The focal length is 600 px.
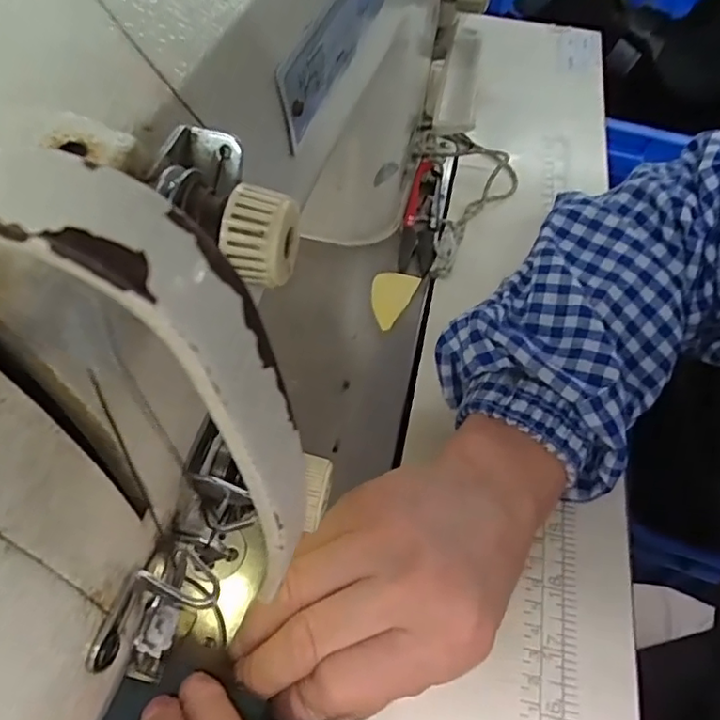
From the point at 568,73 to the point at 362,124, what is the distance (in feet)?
1.122

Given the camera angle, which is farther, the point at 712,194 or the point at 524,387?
the point at 712,194

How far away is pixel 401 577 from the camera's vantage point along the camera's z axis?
200 mm

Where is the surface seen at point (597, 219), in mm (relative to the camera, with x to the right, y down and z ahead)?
(126, -75, 317)

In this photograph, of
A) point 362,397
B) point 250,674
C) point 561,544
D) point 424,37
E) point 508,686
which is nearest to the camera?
point 250,674

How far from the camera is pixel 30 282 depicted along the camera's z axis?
80 mm

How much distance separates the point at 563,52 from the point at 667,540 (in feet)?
1.711

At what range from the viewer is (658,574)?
27.53 inches

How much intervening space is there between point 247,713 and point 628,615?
170mm

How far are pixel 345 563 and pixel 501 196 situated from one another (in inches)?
12.41

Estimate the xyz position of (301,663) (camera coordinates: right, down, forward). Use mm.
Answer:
(-20, 104, 204)

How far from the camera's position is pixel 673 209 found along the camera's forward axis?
301 mm

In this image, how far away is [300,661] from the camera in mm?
204

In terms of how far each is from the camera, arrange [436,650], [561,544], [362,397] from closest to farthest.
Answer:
[436,650] → [561,544] → [362,397]

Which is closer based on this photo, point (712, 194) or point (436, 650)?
point (436, 650)

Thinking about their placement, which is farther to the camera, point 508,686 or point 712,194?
point 712,194

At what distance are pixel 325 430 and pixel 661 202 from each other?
8.26 inches

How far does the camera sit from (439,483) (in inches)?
9.53

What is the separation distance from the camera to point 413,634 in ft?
0.645

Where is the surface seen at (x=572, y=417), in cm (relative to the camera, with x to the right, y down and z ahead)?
(9.5, 2.6, 26.5)

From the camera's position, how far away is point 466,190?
1.462ft

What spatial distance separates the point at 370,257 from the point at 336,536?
0.220 m

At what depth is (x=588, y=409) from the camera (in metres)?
0.254
